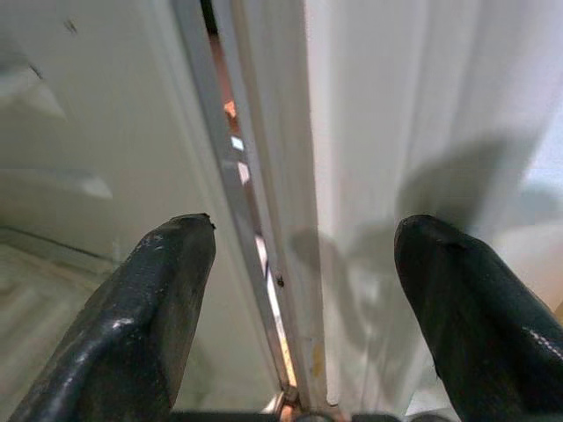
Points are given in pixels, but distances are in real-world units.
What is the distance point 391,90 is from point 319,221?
79 mm

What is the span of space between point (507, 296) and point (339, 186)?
7.2 cm

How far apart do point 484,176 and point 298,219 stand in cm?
9.5

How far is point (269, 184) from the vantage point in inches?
6.64

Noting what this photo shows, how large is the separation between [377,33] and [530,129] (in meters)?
0.040

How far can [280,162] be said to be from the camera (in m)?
0.149

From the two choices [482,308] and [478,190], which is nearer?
[482,308]

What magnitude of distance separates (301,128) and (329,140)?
0.014 metres

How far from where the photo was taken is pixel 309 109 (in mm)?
113

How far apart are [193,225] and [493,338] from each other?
6.7 centimetres

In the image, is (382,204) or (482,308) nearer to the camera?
(482,308)

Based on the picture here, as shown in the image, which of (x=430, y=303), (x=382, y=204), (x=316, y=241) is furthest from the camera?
(x=316, y=241)

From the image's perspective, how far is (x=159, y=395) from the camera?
0.066 m

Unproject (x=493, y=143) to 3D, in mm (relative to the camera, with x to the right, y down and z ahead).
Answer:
(48, -15, 80)

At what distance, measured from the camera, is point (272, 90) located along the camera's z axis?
4.85 inches

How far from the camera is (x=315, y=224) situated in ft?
0.535

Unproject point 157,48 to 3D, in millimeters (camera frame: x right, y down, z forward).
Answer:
(-54, -70, 156)

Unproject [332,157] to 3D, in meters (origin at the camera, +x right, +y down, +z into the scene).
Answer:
(0.016, -0.017, 0.118)

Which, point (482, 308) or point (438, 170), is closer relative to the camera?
point (482, 308)

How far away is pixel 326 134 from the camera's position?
113 millimetres

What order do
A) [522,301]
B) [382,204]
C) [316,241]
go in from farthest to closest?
[316,241], [382,204], [522,301]

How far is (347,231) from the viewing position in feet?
0.474

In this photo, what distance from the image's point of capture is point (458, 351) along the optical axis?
0.232 ft
